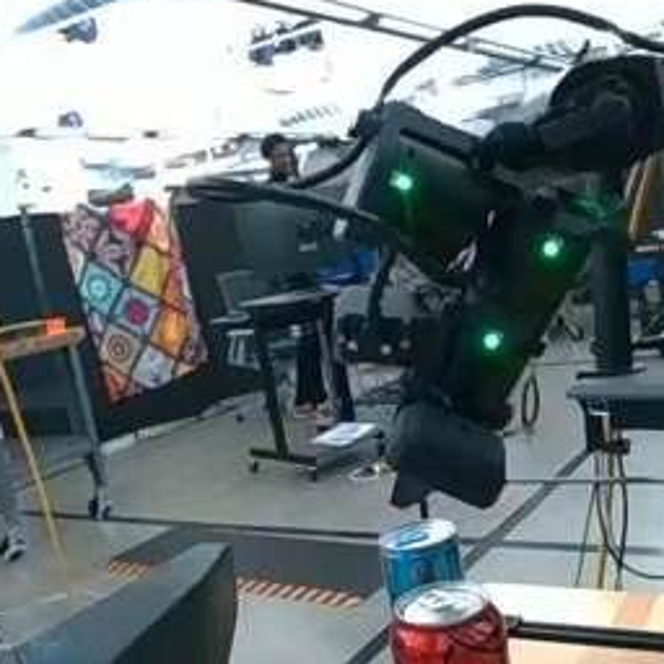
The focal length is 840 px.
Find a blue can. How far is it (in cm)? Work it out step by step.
Location: (418, 545)
Endpoints: (383, 567), (457, 544)
Size in pixels = √((457 - 383)² + (567 - 544)²) = 77 px
Actual size ≈ 5.0 cm
Distance = focal length × actual size / size in pixels = 840 × 5.0 / 77 = 54.5 cm
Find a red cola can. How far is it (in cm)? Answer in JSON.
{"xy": [447, 634], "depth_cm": 45.2}
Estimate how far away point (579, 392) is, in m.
1.116
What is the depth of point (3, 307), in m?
4.868
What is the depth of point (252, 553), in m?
3.560
